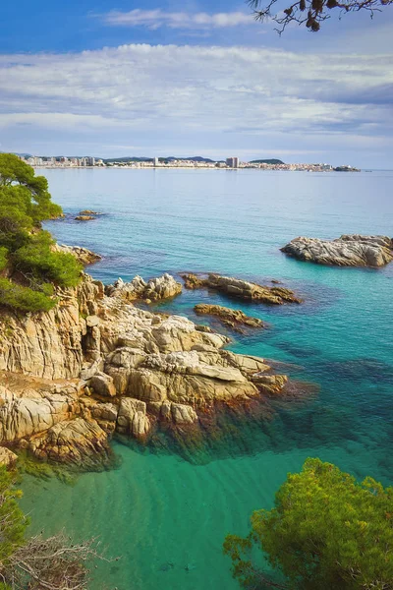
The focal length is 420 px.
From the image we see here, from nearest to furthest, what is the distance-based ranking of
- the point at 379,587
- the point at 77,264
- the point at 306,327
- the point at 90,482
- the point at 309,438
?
the point at 379,587 → the point at 90,482 → the point at 309,438 → the point at 77,264 → the point at 306,327

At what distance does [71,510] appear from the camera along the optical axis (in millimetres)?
17141

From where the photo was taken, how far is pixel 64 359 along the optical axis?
25188 mm

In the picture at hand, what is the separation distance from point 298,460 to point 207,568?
7.42m

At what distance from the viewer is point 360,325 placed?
38.0m

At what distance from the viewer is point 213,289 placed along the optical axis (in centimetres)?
4762

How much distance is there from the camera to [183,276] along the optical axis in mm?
51250

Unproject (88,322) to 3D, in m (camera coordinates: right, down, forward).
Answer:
(-7.20, 1.81, 28.03)

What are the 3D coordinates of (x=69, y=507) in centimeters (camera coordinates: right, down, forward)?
(-525, 877, 1727)

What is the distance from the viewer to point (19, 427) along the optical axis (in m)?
20.5

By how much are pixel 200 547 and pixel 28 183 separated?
108 feet

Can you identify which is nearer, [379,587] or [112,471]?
[379,587]

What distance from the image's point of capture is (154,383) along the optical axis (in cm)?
2420

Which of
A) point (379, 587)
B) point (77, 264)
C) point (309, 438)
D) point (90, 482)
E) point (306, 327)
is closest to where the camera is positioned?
point (379, 587)

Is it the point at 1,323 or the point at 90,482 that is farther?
the point at 1,323

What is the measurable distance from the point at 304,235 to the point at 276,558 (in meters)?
72.5

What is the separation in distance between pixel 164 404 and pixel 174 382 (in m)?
1.75

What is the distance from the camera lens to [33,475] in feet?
61.3

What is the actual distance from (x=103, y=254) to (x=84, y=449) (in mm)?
44886

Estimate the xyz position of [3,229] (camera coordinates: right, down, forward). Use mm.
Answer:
(-12086, -4090, 26203)

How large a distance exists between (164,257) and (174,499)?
151ft

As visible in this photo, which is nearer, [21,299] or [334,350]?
[21,299]

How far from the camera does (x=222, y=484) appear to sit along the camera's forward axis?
19109 mm
